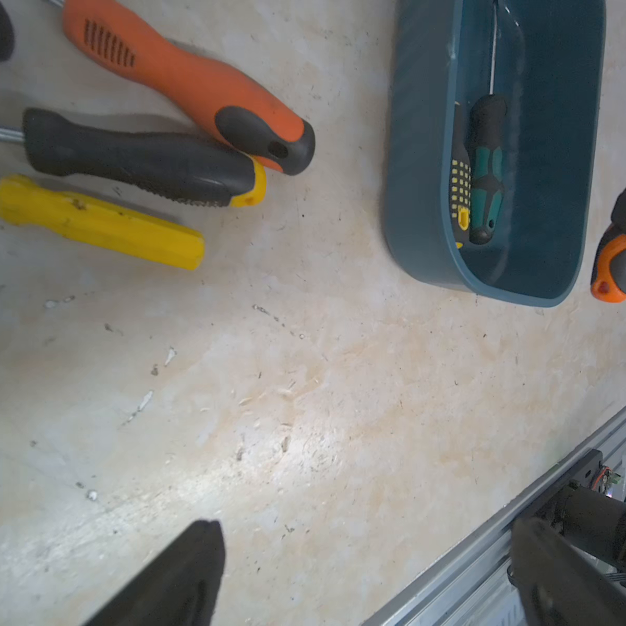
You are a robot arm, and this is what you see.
axial distance tip to the small yellow screwdriver located at 89,220 (cm) = 7.4
side offset from the jaws to the black-handled screwdriver located at 183,168 (cm) = left by 7.0
left or right from the jaws to the dark teal plastic storage box located at 549,57 = right
the black-handled screwdriver located at 183,168 depth (from camera) (cm) = 14.3
pre-approach end effector alignment for the small yellow screwdriver located at 89,220 (cm) = left by 10.1; up by 6.2
the big orange screwdriver located at 232,107 side relative to gripper (left/right) = left
